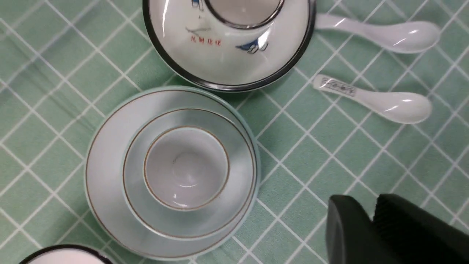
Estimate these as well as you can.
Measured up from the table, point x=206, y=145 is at 8 cm.
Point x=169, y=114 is 5 cm above the table.
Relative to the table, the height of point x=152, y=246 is 2 cm.
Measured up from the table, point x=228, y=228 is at 2 cm.
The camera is 37 cm above the table.
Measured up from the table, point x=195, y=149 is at 7 cm.
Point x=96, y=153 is 2 cm above the table.
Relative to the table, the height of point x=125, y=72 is 0 cm.
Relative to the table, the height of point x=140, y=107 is 2 cm.
